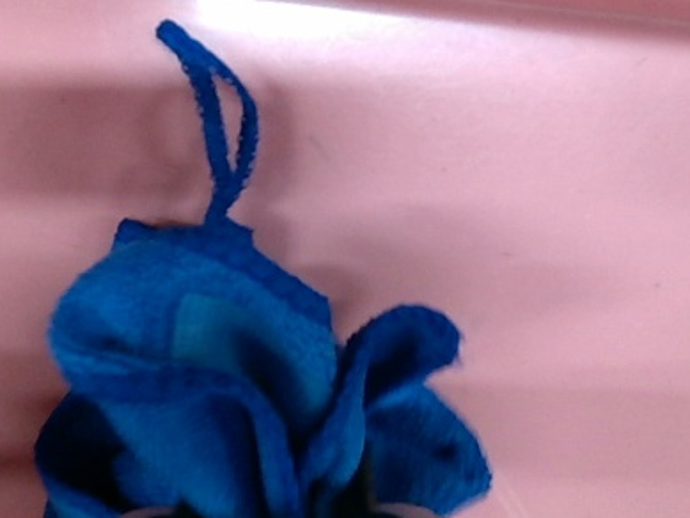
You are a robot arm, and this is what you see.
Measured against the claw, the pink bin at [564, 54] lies right.
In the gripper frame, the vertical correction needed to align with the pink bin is 4.0 inches up.
